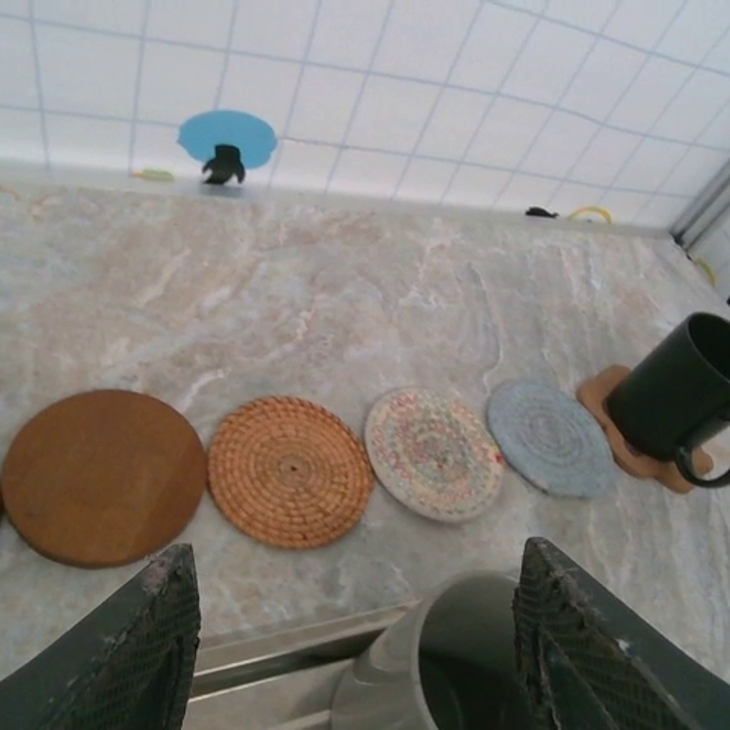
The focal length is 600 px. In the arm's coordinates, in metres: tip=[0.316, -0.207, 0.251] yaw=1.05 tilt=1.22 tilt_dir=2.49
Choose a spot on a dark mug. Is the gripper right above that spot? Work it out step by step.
Dark mug: pixel (686, 387)
Where the gripper would land: below the picture
Gap right in the picture: about 0.314 m
Gap up in the picture: about 0.239 m
Picture right, in the arm's axes = (cos(yaw), sin(yaw)) = (cos(1.05), sin(1.05)) = (0.498, 0.867)
Picture up, in the arm's axes = (-sin(yaw), cos(yaw)) = (-0.867, 0.498)
Move = gap right * picture right + gap up * picture up = 0.314 * (0.498, 0.867) + 0.239 * (-0.867, 0.498) = (-0.051, 0.391) m
Goal = tip + move = (0.316, -0.207) + (-0.051, 0.391) = (0.265, 0.184) m
Distance to move = sqrt((-0.051)^2 + 0.391^2) = 0.394 m
Lined up (within 0.02 m)? 0.394 >= 0.02, so no
